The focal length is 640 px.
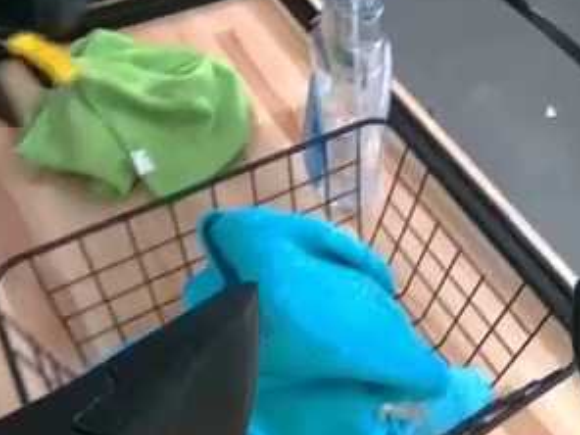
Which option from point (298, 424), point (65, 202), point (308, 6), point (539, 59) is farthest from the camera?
point (539, 59)

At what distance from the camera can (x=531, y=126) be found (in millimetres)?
1851

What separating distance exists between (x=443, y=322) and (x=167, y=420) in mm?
453

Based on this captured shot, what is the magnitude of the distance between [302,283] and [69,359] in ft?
0.687

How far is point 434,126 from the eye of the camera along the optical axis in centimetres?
60.6

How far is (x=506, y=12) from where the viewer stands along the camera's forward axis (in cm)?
219.0

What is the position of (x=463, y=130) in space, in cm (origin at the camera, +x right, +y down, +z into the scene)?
(51.9, -26.0, 184.2)

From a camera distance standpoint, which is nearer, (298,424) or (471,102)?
(298,424)

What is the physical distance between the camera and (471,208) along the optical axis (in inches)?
20.92

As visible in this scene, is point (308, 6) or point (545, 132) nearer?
point (308, 6)

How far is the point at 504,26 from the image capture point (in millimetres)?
2144

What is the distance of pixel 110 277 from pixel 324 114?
0.211m

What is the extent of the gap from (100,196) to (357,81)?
0.251 m

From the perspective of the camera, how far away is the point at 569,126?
185.4 centimetres

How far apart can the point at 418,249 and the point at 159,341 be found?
47.1 centimetres

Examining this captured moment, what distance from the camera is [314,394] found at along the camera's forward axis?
1.248 ft

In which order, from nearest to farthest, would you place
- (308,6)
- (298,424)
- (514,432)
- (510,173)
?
(298,424) → (514,432) → (308,6) → (510,173)

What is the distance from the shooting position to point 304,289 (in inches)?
14.53

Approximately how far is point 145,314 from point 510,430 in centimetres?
28.4

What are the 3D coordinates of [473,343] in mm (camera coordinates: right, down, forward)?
(142, 97, 479)

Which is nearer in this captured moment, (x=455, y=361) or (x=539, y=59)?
(x=455, y=361)

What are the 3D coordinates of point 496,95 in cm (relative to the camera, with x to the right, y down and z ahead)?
(65.3, -38.6, 193.2)

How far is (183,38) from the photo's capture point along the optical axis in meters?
0.702
